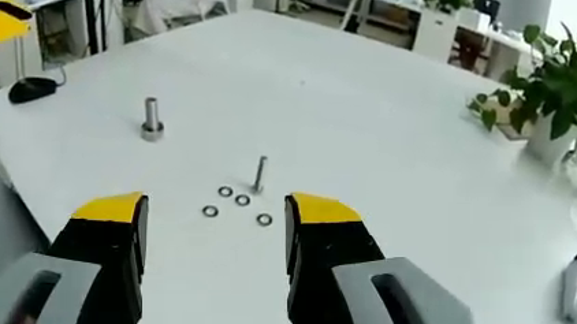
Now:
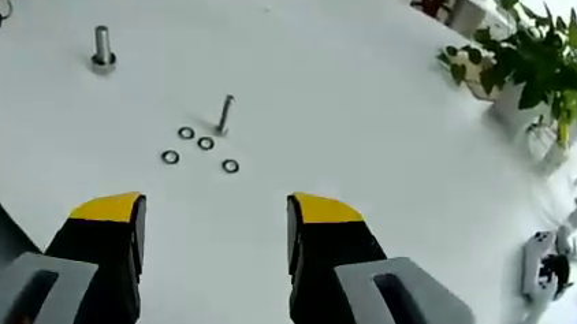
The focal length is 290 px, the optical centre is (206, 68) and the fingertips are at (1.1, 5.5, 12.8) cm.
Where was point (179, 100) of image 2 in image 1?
[220, 163]
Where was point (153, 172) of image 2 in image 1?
[194, 224]
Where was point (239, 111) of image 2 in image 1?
[274, 171]
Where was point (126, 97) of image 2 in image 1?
[173, 160]
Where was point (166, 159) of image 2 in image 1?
[206, 213]
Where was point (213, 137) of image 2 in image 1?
[250, 194]
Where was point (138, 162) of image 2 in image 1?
[181, 214]
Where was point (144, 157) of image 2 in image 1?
[186, 211]
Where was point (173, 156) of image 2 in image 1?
[213, 210]
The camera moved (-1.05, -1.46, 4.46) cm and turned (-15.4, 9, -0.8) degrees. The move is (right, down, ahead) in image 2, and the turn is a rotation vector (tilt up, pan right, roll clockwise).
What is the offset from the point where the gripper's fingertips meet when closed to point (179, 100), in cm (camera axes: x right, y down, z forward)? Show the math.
Same point in image 1: (220, 163)
Lens distortion: too large to triangulate
Depth by eye ≈ 36.4 cm
Right of the camera = (x − centre x) × depth ÷ focal length = (179 − 206) × 36.4 ÷ 290 = -3.4 cm
Down from the camera = (y − centre y) × depth ÷ focal length = (100 − 68) × 36.4 ÷ 290 = 4.0 cm
Offset = (right, down, depth) − fingertips = (-3.4, 4.0, 36.4) − (1.1, 5.5, 12.8) = (-4.5, -1.5, 23.6) cm
If I closed now, would that point be between the fingertips? no
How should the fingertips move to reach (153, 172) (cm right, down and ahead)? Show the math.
Same point in image 1: (194, 224)
Lens distortion: too large to triangulate
Depth by eye ≈ 27.8 cm
Right of the camera ≈ -5.4 cm
Down from the camera ≈ 10.7 cm
Offset = (right, down, depth) − fingertips = (-5.4, 10.7, 27.8) − (1.1, 5.5, 12.8) = (-6.5, 5.2, 15.0) cm
If I closed now, would that point be between the fingertips? no
